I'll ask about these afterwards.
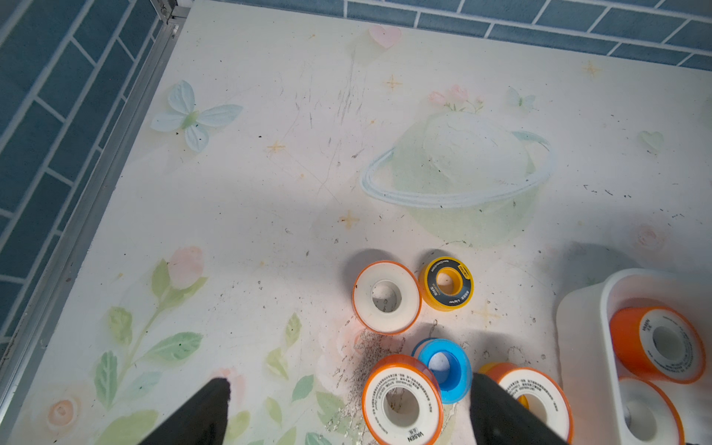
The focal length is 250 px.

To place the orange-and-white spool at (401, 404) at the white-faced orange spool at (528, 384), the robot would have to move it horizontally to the right in the image.
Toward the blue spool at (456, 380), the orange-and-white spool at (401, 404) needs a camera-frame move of 5 cm right, 2 cm up and 0 cm back.
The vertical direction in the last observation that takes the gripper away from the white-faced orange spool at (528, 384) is up.
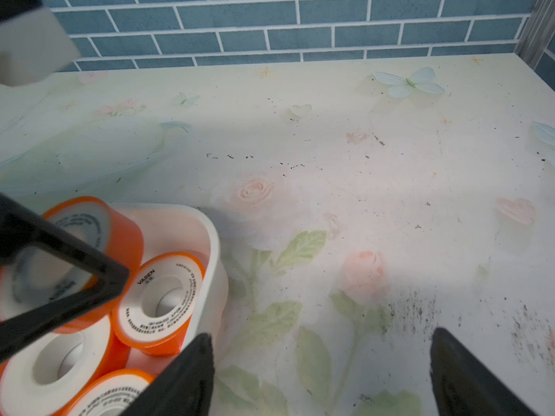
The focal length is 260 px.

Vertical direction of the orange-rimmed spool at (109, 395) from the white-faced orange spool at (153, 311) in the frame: down
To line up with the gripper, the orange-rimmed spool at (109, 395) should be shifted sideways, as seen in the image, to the right.
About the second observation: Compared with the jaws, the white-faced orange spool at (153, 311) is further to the left in the image.
